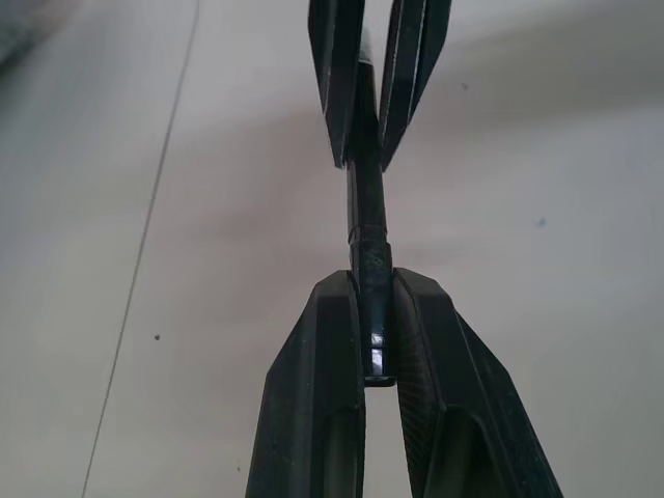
> Give the depth of the cap located at (374, 301) relative to the camera. (in cm)
9 cm
> Which is nearer in depth, pixel (371, 223) or pixel (110, 478)?
Pixel (371, 223)
> From this vantage point, how far off is pixel (375, 355) in cm?
8 cm
